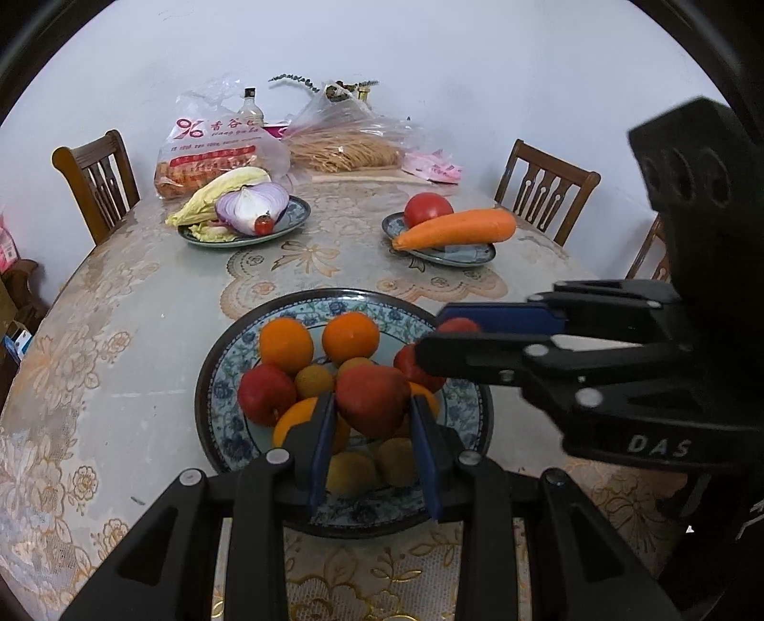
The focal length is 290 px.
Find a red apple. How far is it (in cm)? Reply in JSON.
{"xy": [372, 398], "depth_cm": 10.6}
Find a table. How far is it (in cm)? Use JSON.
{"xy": [143, 306], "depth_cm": 21.3}
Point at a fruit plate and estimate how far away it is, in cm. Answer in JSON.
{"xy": [219, 382], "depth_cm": 15.6}
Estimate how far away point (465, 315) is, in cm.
12.8
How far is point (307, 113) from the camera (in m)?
0.557
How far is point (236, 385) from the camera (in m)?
0.163
